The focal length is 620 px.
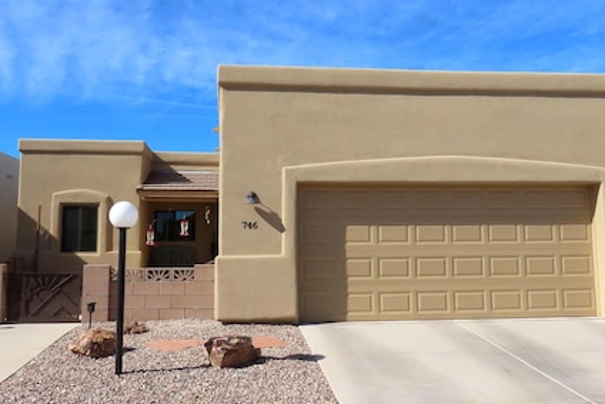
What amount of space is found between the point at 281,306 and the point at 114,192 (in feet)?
28.2

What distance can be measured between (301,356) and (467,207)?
4.56 meters

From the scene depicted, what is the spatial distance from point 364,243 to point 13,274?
6.51 meters

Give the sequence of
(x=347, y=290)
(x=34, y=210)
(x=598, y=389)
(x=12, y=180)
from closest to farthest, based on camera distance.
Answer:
(x=598, y=389)
(x=347, y=290)
(x=34, y=210)
(x=12, y=180)

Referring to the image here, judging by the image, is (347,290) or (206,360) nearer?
(206,360)

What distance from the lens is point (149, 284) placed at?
11.2 metres

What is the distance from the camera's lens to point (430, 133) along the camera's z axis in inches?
446

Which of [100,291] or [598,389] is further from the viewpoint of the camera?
[100,291]

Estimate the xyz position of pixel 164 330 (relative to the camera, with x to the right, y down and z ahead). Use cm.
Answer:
(-228, 212, 1019)

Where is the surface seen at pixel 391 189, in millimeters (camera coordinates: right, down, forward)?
(1625, -238, 11278)

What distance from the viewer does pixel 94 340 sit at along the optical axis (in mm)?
8355

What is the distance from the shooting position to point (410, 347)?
9300 mm

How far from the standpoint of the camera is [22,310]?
1129cm

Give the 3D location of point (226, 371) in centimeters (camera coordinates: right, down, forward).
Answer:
(-96, 213, 779)

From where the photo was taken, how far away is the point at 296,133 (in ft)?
36.3

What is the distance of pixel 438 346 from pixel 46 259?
38.4 feet

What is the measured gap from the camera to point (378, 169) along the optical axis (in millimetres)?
11025

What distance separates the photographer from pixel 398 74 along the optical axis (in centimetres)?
1137

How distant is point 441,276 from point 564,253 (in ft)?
7.77

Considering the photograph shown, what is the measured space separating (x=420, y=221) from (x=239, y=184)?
11.0 ft

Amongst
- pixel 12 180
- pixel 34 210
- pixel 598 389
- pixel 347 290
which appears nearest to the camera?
pixel 598 389

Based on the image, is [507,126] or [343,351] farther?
[507,126]

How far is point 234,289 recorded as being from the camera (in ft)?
34.8
